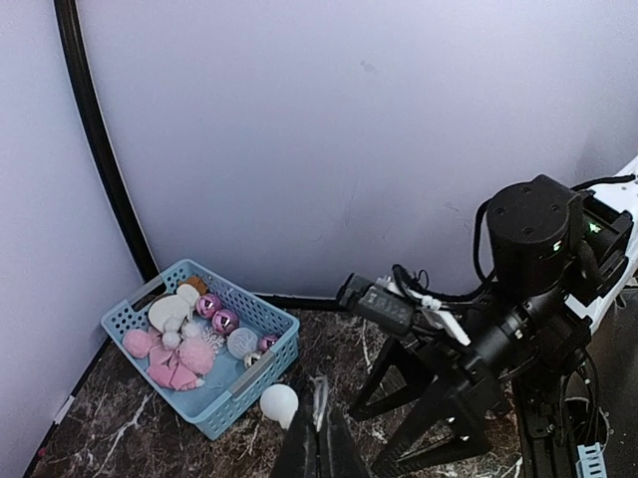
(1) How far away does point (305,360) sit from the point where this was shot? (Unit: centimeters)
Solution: About 51.1 centimeters from the camera.
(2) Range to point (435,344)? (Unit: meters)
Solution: 0.226 meters from the camera.
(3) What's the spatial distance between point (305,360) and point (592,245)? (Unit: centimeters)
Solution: That's roughly 42.4 centimeters.
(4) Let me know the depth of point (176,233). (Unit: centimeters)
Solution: 67.3 centimeters or so.
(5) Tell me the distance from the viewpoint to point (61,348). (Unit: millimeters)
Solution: Roughly 480 millimeters from the viewpoint.
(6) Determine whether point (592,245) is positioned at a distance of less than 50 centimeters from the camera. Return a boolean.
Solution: true
